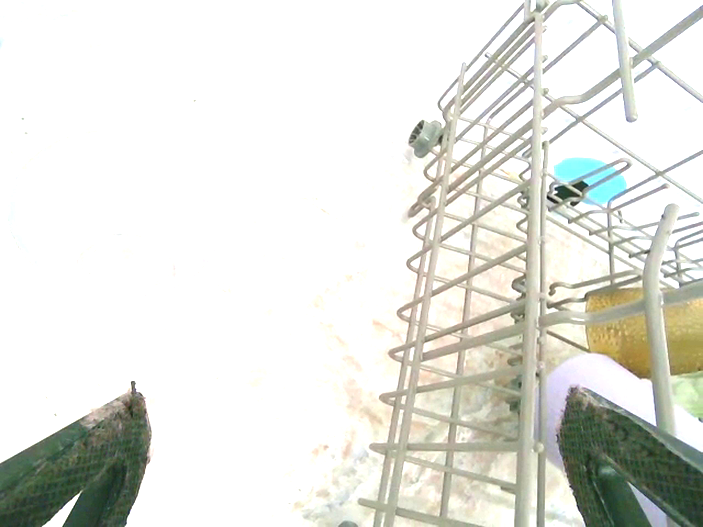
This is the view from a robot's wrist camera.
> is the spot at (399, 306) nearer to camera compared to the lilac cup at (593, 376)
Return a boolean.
False
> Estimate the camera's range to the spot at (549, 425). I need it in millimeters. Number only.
287
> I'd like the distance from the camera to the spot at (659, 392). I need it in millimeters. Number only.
122
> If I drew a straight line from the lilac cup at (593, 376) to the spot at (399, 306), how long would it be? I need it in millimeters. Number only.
142
